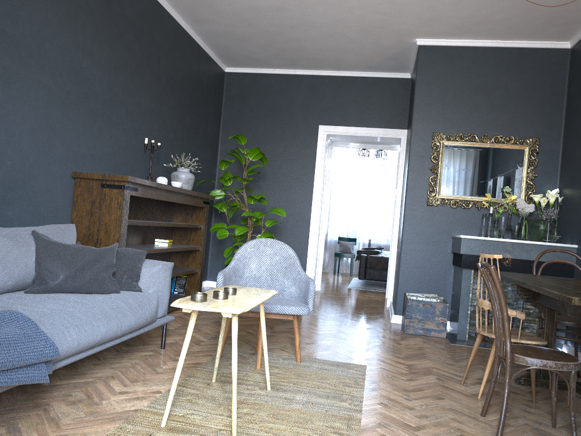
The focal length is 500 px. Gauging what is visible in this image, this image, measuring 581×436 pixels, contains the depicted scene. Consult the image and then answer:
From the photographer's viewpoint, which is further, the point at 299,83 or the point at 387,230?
the point at 387,230

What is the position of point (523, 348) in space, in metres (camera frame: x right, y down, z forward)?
(1.17, 0.62, 2.53)

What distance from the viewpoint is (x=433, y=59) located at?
17.4 ft

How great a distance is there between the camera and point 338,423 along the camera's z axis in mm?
2361

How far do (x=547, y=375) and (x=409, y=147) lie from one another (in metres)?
2.77

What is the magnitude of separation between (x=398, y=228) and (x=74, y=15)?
14.2ft

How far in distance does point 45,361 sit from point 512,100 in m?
4.88

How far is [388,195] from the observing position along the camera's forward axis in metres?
10.9

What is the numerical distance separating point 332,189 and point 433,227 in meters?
5.98

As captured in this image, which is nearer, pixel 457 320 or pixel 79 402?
pixel 79 402

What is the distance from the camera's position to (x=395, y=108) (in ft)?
21.3

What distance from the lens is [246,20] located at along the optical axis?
17.1ft

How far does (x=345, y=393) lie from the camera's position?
2814 millimetres

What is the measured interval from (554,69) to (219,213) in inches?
169

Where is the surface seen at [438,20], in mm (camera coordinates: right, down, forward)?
(1416, -1966, 4820)

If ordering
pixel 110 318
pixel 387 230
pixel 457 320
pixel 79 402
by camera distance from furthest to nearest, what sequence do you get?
pixel 387 230 → pixel 457 320 → pixel 110 318 → pixel 79 402

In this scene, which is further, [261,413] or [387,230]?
[387,230]

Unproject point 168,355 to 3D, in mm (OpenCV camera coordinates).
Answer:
(-794, 845, 3280)

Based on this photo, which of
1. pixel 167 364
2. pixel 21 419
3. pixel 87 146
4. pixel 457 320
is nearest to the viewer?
pixel 21 419

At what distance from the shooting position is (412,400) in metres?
2.81

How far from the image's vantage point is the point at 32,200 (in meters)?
3.32

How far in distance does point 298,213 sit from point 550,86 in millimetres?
3241

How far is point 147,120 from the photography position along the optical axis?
15.8 feet
